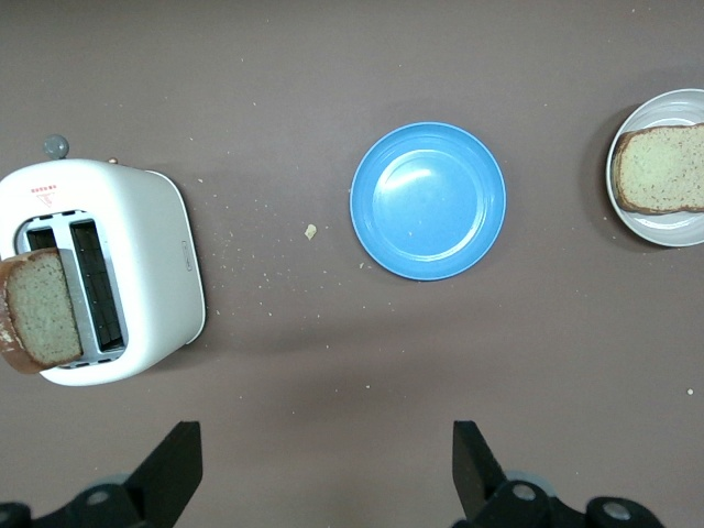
The side offset from the fingertips to the toaster at (116, 219) works out to 0.218 m left.
Along the gripper's pointing direction, the toaster at (116, 219) lies ahead of the fingertips by 0.247 m.
The in-plane displacement between the gripper axis and the blue plate at (429, 191) amounts to 0.106 m right and 0.127 m up.
The slice at (40, 340) is positioned to the gripper's left.
For the fingertips to be even with the slice at (40, 340), the arm must advance 0.199 m.
The blue plate at (429, 191) is at a depth of 0.553 m.
